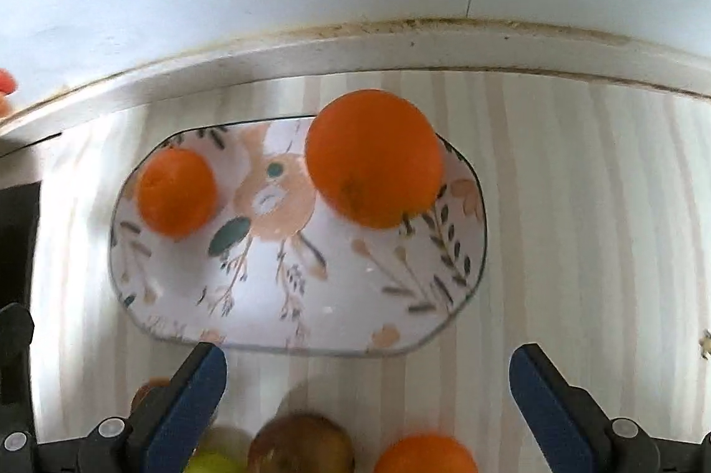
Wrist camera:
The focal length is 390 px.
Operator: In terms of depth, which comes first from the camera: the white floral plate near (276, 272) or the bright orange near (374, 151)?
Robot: bright orange
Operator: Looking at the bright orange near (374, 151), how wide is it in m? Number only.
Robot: 0.072
